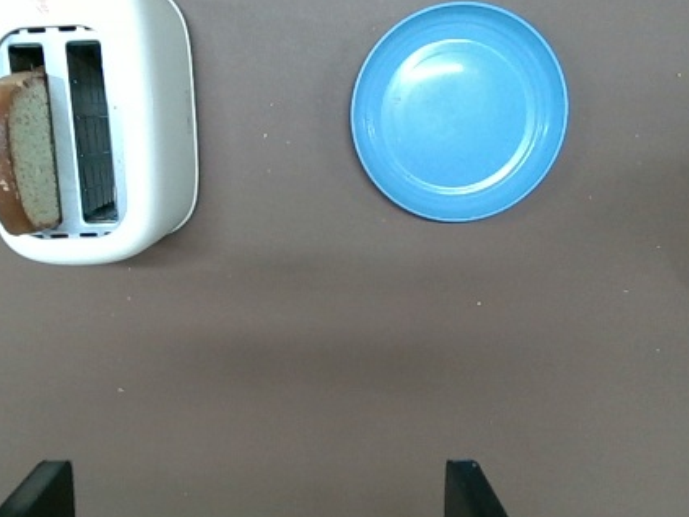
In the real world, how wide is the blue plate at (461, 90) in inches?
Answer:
It measures about 7.7 in.
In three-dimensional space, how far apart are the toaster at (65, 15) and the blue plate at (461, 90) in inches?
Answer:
About 13.7 in.
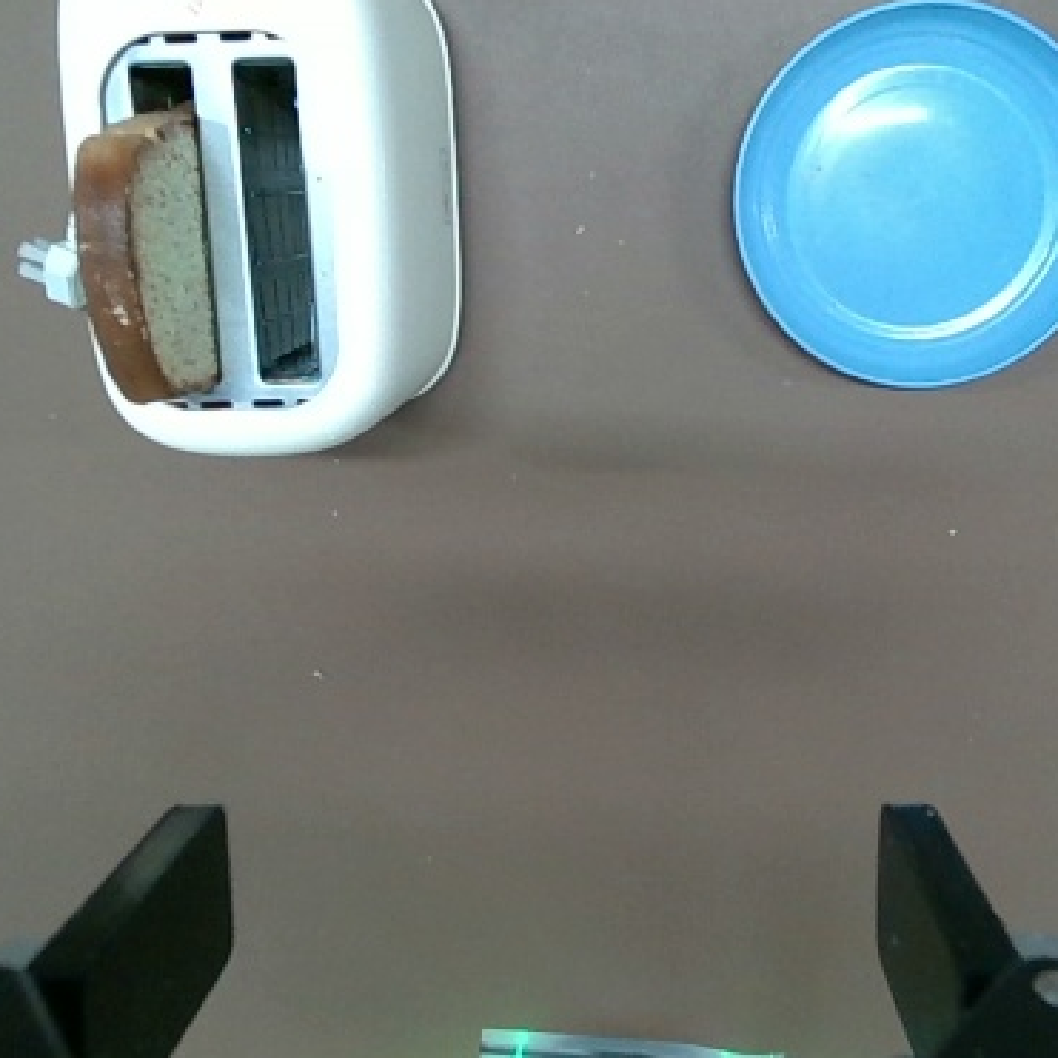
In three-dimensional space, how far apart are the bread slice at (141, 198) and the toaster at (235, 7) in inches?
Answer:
About 3.6 in.
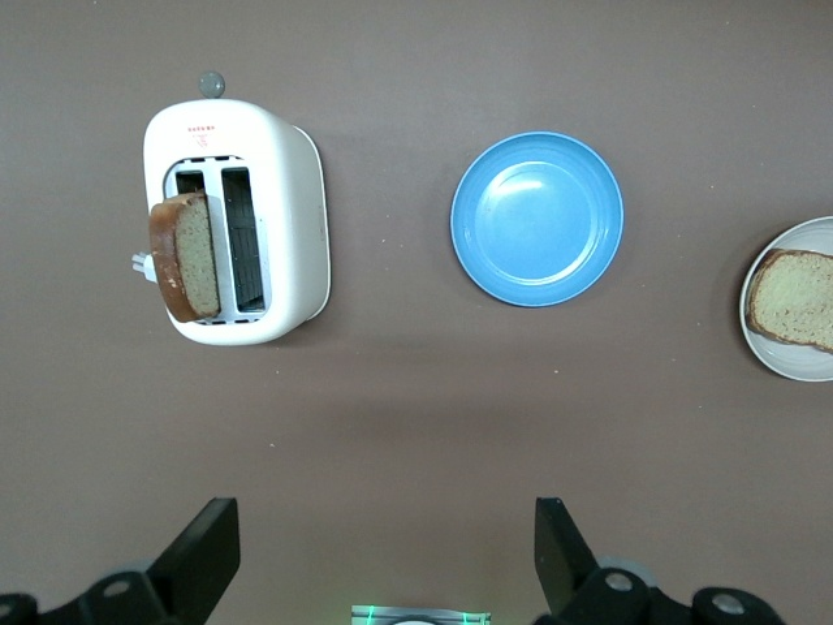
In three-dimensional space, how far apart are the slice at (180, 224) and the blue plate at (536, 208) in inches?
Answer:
About 15.1 in.
